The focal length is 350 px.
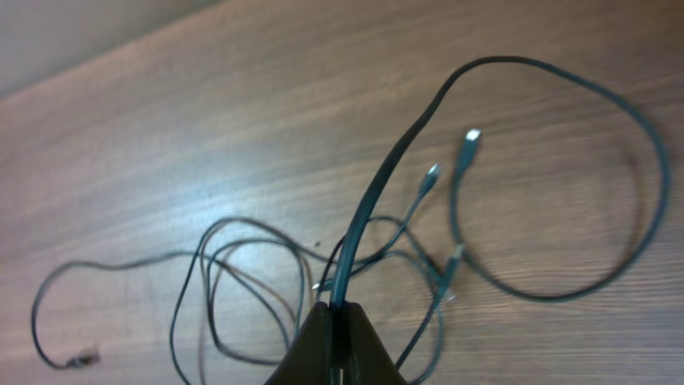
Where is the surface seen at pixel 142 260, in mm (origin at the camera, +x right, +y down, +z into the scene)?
(-226, 79, 397)

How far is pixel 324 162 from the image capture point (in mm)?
340

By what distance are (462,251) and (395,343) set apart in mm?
97

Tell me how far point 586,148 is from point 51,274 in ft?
1.990

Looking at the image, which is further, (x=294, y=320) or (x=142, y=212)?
(x=142, y=212)

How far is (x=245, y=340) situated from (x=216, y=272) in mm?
76

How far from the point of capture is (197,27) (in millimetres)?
416

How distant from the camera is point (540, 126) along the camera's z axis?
283mm

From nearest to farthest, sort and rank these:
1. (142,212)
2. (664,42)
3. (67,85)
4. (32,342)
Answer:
(664,42)
(142,212)
(32,342)
(67,85)

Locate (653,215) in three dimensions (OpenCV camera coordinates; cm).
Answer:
(23.0, 1.7, 25.1)

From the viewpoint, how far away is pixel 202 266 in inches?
14.57

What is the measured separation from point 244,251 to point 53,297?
28.6 centimetres

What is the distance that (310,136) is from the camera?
0.349m

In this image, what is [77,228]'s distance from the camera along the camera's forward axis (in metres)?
0.438

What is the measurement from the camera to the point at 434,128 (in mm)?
310

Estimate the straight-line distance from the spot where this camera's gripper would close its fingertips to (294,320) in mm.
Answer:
253

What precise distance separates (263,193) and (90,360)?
0.968ft

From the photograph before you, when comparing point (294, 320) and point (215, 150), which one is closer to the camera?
point (294, 320)

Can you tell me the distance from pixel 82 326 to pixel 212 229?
0.707 feet

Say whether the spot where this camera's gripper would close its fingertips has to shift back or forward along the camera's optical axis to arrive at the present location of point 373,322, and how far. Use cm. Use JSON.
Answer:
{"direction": "forward", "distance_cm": 21.0}

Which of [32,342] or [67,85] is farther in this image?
[67,85]

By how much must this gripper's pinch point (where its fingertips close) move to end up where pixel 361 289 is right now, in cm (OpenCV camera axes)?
(2.1, 5.3, 21.7)

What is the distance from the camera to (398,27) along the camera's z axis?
334 mm

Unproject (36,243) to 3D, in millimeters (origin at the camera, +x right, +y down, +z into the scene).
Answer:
(-404, 69, 459)

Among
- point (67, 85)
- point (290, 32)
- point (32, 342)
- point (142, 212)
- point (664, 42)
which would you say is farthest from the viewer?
point (67, 85)

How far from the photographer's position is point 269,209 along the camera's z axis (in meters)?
0.353

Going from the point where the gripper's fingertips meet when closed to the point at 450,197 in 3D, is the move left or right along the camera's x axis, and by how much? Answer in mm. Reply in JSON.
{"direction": "right", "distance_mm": 96}
